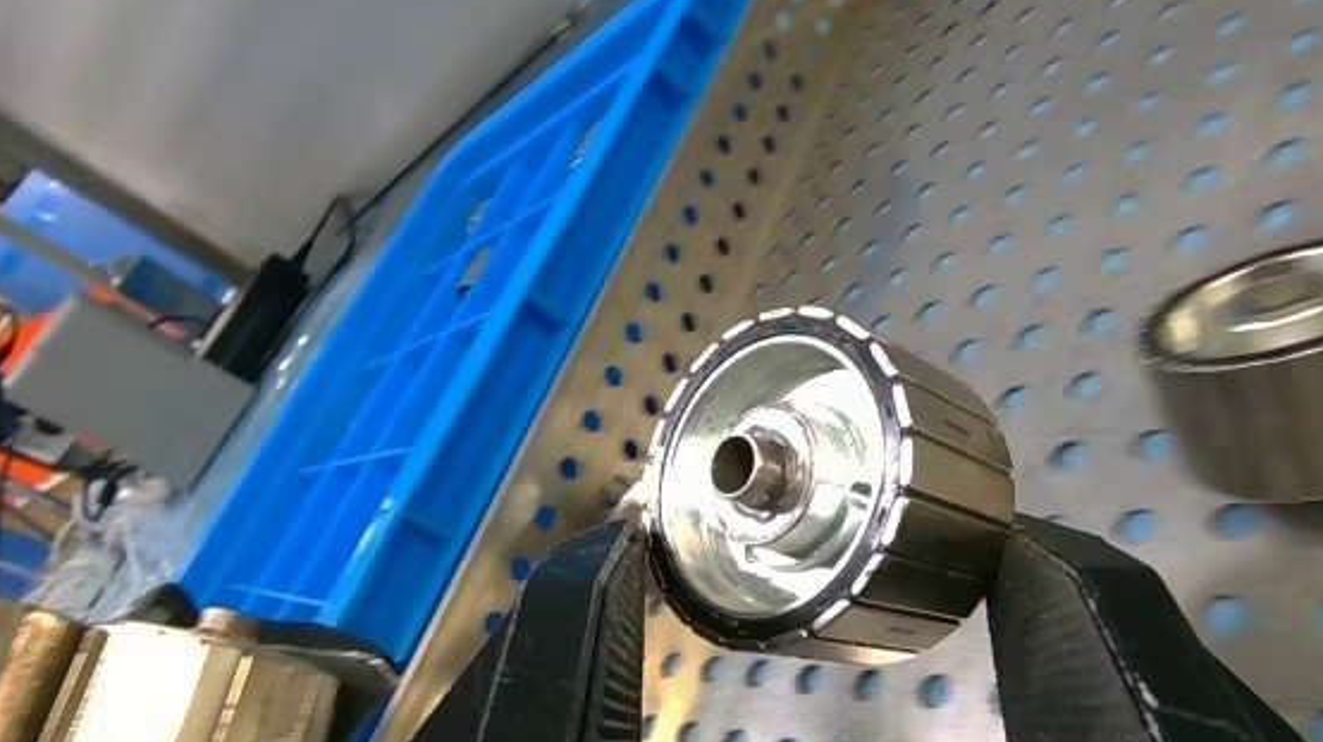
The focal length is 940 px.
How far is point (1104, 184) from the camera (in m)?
0.198
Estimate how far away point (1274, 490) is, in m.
0.121
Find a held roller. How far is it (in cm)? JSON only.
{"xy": [829, 480], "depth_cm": 9.7}
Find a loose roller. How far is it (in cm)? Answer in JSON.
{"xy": [1319, 359], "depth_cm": 10.9}
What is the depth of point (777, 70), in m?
0.315
